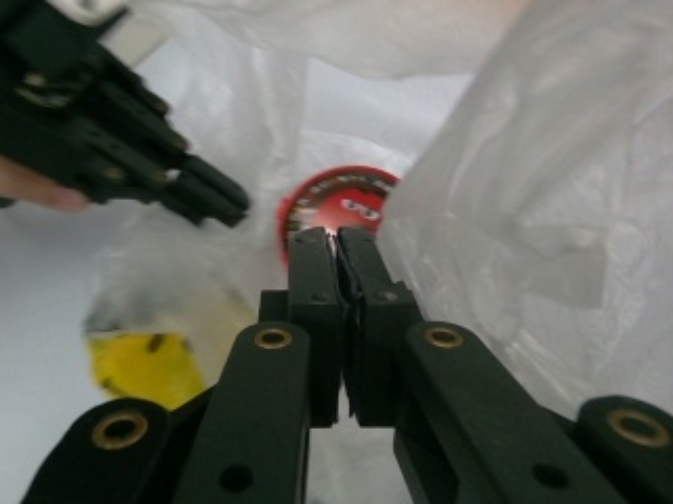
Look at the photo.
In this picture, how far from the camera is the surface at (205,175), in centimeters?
About 23.3 cm from the camera.
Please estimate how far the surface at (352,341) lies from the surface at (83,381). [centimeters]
It comes to 23.3 cm.
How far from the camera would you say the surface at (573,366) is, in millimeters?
Approximately 237 mm.
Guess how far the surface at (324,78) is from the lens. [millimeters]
The camera is 327 mm from the surface at (324,78).
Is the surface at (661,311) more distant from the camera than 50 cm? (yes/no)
No.
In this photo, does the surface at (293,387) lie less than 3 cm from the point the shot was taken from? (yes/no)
No.
